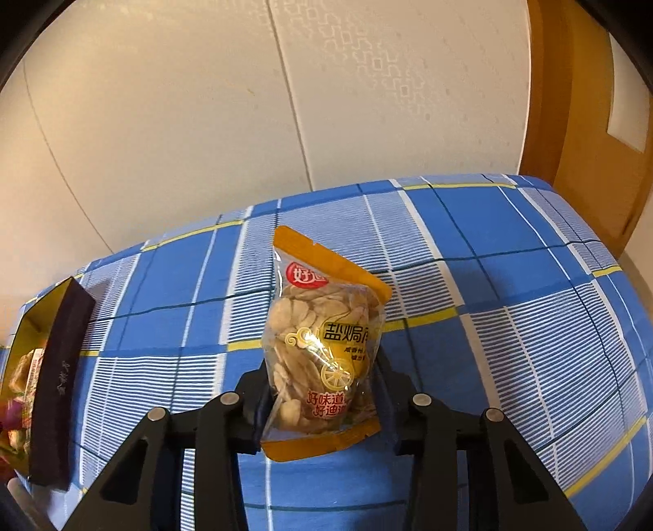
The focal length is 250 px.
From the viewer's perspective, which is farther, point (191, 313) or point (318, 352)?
point (191, 313)

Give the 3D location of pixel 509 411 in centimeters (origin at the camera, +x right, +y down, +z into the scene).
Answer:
(11.4, 7.9, 11.1)

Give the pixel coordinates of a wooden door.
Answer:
[587,122]

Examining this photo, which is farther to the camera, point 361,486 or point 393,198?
point 393,198

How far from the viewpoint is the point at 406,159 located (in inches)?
12.31

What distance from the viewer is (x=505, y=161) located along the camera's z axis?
30.7cm

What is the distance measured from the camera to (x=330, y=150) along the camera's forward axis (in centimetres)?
29.9

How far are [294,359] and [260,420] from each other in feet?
0.082

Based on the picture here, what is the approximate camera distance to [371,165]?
1.042 feet

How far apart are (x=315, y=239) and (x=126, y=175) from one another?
0.318 metres

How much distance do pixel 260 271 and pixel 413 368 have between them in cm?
15.1

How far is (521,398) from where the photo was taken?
0.373 feet

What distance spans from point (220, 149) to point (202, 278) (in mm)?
177

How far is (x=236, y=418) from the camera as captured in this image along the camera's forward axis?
2.74 inches

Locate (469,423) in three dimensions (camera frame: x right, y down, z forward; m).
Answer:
(0.048, 0.046, 0.065)

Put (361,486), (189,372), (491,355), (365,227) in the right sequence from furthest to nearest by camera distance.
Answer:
1. (365,227)
2. (189,372)
3. (491,355)
4. (361,486)

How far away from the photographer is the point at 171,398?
0.154 meters

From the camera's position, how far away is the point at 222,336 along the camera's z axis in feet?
0.604
